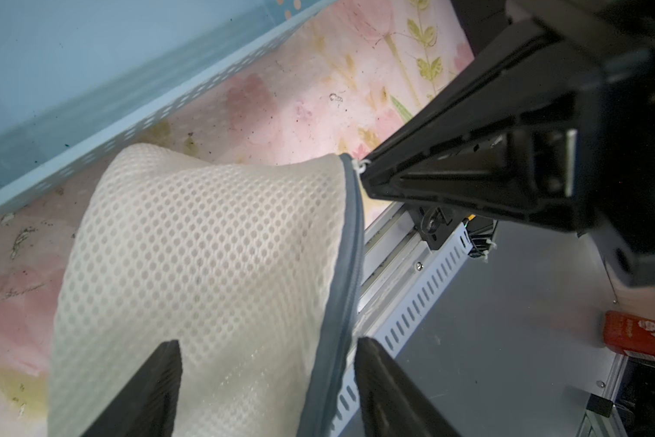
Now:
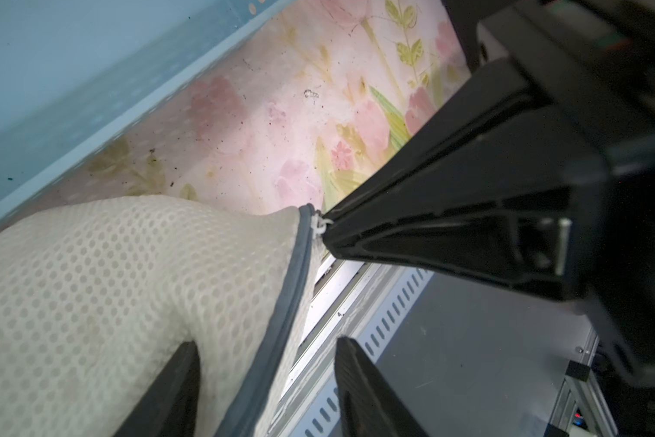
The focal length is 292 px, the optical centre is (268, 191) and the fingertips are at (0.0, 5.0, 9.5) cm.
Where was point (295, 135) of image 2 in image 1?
[319, 134]
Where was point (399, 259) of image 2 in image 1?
[428, 197]
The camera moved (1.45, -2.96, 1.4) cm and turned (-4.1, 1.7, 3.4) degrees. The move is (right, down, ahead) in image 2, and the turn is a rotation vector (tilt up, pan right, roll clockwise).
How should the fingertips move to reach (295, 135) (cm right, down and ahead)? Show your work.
Match in image 1: (319, 134)
Lens distortion: small
Without the rotation = (319, 134) rotated by (4.1, -1.7, -3.4) degrees = (307, 110)
Disparity in y = 110 - 135 = -25 px
Pixels from centre = 110 - 191 = -81 px
Depth = (focal length · move down - pixels from centre · move ahead) / disparity = (292 · (-2.96) - (-81) · 1.4) / (-25) = (-864.32 - (-113.4)) / (-25) = -750.92 / (-25) = 30.0 cm
Right of the camera ≈ 2.8 cm
Down from the camera ≈ -5.4 cm
From the fingertips = (right, down, depth) - fingertips = (2.8, -5.4, 30.0) - (0.0, 5.0, 9.5) = (2.8, -10.4, 20.5) cm
Between the fingers? no
